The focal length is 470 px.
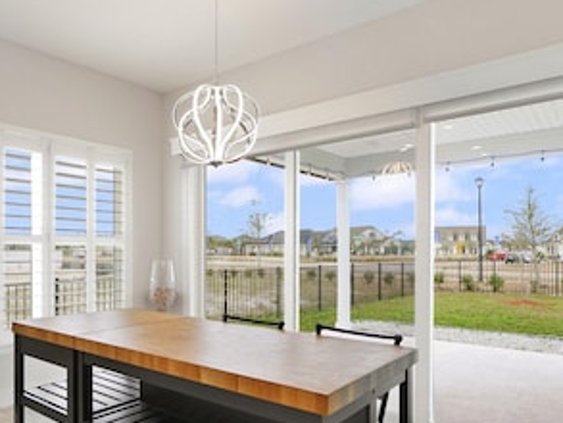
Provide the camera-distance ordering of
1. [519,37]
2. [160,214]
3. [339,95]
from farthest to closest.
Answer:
[160,214] → [339,95] → [519,37]

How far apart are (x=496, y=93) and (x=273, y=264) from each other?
84.6 inches

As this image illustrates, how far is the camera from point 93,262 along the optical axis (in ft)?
13.4

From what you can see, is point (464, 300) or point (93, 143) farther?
point (93, 143)

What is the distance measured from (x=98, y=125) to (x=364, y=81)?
236 cm

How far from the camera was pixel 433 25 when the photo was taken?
341 cm

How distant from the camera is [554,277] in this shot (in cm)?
316

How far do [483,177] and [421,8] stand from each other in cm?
120

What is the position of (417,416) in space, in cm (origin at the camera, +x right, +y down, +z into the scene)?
(90, 140, 332)

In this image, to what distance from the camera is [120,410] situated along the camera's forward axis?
216 centimetres

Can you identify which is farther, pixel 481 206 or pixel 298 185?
pixel 298 185

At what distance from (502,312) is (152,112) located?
11.7ft

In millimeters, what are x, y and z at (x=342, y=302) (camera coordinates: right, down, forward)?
(473, 770, 4016)

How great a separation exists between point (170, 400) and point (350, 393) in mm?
1093

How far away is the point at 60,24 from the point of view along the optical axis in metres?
3.39

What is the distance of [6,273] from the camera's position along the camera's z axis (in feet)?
11.4

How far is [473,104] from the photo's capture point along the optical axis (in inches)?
125

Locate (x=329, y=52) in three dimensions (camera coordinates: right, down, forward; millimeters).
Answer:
(326, -1199, 3829)

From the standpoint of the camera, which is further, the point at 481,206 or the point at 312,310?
the point at 312,310

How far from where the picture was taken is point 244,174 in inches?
180

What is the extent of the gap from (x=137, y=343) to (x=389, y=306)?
7.43ft

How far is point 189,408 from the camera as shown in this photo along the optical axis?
210 cm

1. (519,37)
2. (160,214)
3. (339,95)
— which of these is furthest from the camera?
(160,214)
